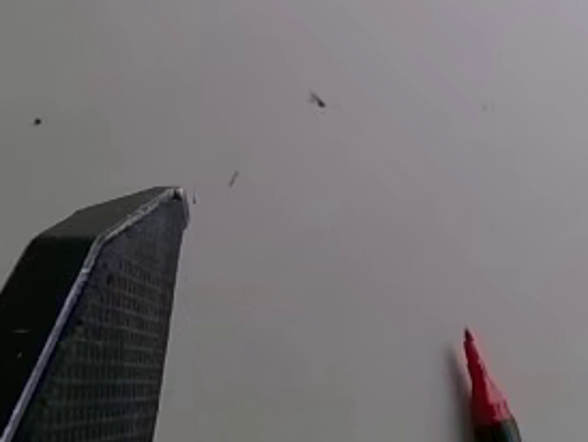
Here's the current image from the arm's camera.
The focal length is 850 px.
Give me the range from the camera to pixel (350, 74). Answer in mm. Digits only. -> 298
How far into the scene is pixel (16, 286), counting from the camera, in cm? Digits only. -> 7.1
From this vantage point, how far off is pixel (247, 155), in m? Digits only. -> 0.264
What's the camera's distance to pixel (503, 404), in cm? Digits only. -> 24.1
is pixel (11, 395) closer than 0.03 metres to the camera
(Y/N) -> N
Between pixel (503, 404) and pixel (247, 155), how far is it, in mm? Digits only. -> 106
